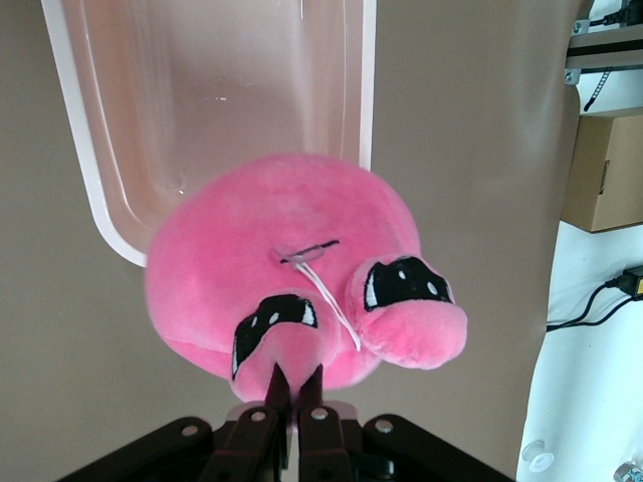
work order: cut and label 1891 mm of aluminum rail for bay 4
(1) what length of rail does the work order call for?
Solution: 1891 mm
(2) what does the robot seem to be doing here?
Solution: it seems to be picking up the pink plush toy, or placing it, near the bin.
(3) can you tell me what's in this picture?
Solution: a black robot gripper is at a round pink plush toy with black and white patches, next to a pale pink bin with a white rim on a grayish-brown surface, with a cardboard box and black cables off to the right.
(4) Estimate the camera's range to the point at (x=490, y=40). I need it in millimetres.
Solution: About 490 millimetres from the camera.
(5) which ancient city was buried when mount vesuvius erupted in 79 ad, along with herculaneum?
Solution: pompeii
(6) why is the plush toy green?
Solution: it's actually pink, not green.
